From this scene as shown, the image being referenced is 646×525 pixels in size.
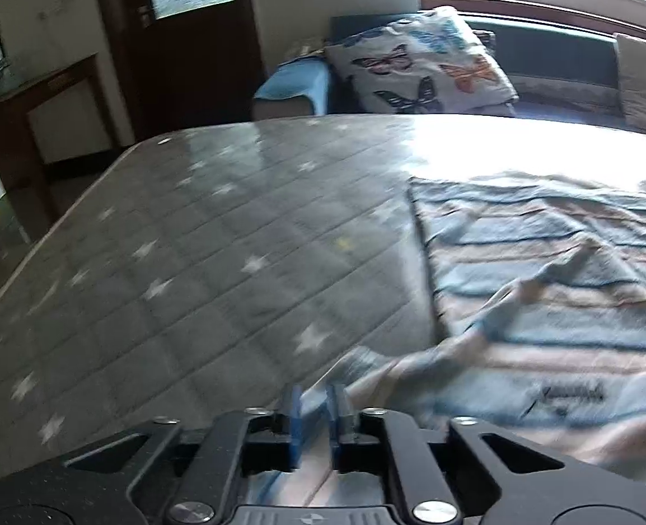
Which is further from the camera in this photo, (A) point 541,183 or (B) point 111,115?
(B) point 111,115

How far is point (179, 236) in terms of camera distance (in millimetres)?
412

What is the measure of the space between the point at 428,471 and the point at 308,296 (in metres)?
0.255

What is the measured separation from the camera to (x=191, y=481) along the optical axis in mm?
66

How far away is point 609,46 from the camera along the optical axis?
142.5 centimetres

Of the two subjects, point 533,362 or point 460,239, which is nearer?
point 533,362

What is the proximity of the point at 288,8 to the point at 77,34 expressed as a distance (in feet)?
3.989

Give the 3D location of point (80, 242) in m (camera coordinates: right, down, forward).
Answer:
(-0.283, -0.028, 0.431)

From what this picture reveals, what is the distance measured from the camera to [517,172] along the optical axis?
0.452 metres

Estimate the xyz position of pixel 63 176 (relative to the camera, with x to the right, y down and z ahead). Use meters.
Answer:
(-1.744, -0.613, 2.392)

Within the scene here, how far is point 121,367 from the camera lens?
0.282 metres

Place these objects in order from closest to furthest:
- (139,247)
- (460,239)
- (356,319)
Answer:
(356,319), (460,239), (139,247)

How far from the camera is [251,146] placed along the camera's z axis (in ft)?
1.887

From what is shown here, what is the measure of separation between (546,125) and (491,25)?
1.324 metres

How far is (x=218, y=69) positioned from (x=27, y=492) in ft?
7.676

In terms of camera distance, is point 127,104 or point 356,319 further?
point 127,104

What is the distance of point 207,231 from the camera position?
41.1 centimetres

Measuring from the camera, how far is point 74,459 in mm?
67

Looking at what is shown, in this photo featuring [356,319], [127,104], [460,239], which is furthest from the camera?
[127,104]

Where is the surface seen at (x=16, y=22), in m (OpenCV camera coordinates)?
(-1.839, -1.521, 1.702)

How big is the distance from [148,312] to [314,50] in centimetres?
161.8

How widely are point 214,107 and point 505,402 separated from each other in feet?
7.561

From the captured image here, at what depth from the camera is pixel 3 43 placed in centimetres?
177.9
